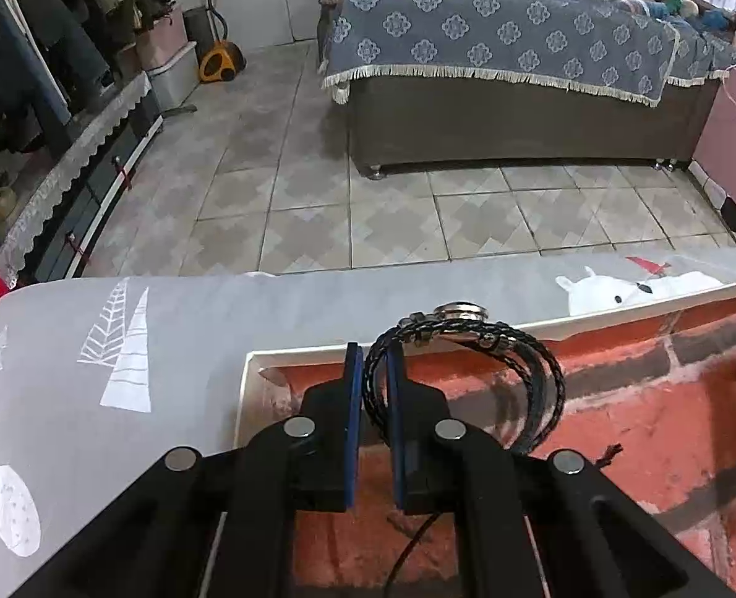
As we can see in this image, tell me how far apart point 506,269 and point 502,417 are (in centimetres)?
8.4

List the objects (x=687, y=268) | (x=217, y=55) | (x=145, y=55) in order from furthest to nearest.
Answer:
(x=217, y=55), (x=145, y=55), (x=687, y=268)

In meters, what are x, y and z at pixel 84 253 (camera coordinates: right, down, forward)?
(-1.205, -0.158, 1.291)

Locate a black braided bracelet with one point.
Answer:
[502,362]

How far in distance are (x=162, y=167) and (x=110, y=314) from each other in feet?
6.016

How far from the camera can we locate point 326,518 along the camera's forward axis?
13.8 centimetres

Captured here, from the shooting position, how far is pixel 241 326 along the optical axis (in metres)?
0.192

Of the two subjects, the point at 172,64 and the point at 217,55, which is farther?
the point at 217,55

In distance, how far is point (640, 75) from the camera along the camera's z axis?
97.9cm

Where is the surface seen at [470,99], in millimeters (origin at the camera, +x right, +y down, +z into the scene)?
(349, -670, 1137)

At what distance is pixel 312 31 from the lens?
249.9 cm

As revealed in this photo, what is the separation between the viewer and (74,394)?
16.9cm

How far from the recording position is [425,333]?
130mm

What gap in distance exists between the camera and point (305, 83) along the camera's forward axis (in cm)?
207.6

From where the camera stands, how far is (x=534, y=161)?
56.92 inches

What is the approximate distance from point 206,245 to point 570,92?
56.92 inches

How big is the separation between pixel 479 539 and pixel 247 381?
0.374ft

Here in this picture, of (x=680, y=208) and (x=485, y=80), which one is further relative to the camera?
(x=680, y=208)
